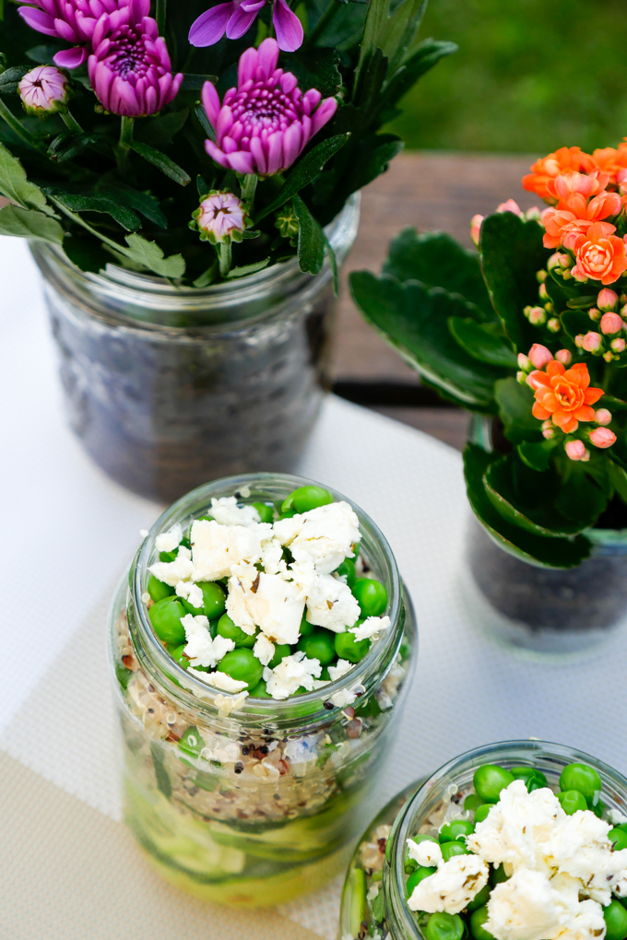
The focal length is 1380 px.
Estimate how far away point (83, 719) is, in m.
0.475
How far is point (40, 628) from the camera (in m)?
0.490
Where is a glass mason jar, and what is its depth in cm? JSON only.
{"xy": [253, 752], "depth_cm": 38.8}
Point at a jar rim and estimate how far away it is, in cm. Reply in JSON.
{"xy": [263, 707], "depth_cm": 37.5}
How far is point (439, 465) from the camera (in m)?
0.542
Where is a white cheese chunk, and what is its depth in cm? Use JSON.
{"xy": [450, 886], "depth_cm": 35.9}
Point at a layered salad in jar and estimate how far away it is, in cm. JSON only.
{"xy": [258, 688], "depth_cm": 38.1}
